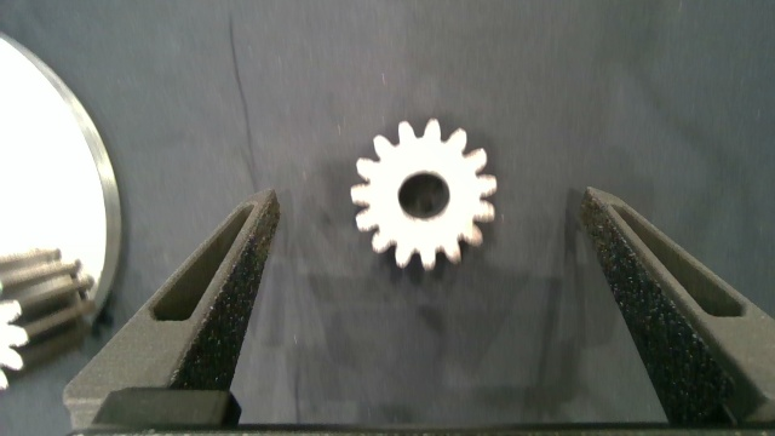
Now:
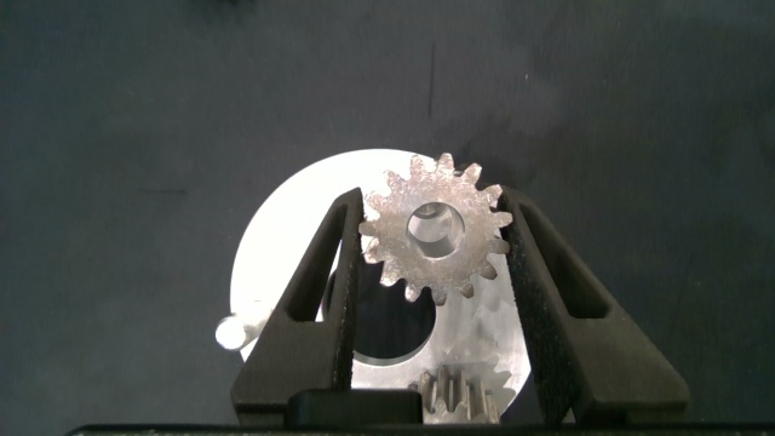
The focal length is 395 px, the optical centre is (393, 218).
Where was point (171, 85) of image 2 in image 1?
out of view
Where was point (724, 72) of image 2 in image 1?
out of view
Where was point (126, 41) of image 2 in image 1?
out of view
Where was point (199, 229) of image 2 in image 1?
out of view
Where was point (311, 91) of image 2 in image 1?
out of view
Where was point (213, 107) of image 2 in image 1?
out of view
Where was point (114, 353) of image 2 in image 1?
out of view
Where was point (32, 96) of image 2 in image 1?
out of view
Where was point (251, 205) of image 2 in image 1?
out of view
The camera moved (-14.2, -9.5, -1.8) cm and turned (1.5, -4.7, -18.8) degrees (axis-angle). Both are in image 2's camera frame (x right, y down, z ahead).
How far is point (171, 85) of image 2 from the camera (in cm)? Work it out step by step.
Same point in image 1: out of view, so can't triangulate
Depth ≈ 18.4 cm
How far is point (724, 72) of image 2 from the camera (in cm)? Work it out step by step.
Same point in image 1: out of view, so can't triangulate
Depth ≈ 14.9 cm
